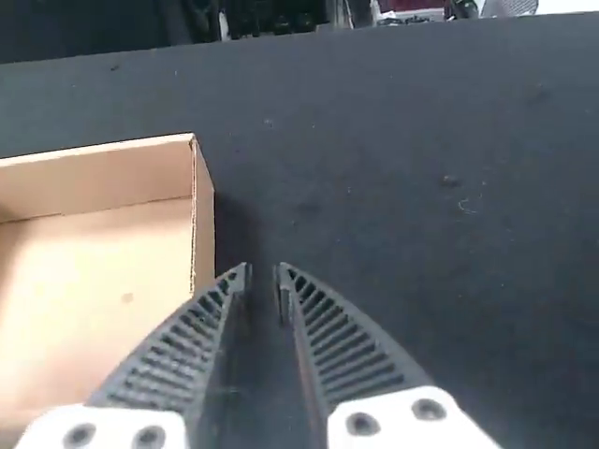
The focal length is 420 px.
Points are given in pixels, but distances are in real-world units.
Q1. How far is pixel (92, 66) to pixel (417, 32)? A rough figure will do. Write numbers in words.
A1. twenty-seven centimetres

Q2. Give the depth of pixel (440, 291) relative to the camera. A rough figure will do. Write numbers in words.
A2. twenty-two centimetres

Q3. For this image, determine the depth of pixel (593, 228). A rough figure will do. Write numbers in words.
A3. twenty-three centimetres

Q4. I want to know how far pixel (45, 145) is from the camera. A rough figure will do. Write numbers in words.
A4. thirty-two centimetres

